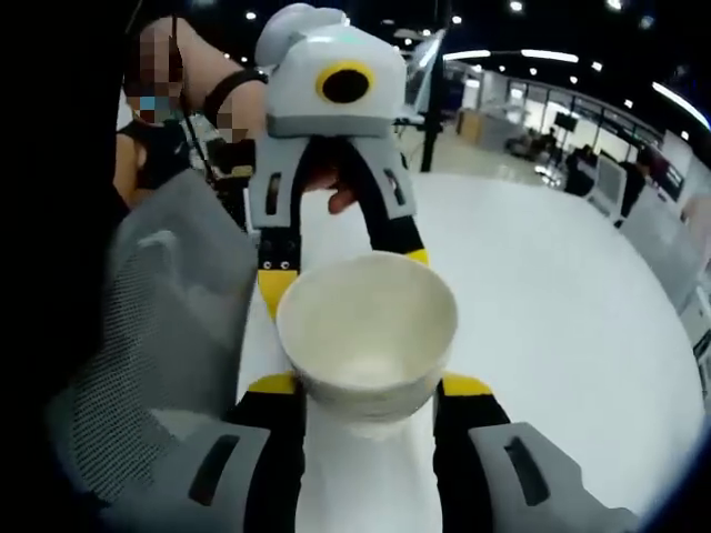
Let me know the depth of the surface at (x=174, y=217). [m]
~0.195 meters
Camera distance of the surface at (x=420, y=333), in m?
~0.116 meters
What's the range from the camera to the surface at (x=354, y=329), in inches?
~4.8 inches
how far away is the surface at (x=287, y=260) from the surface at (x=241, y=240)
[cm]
~23.3 centimeters
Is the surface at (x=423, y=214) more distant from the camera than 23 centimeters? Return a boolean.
True
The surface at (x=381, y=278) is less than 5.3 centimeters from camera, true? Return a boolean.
False
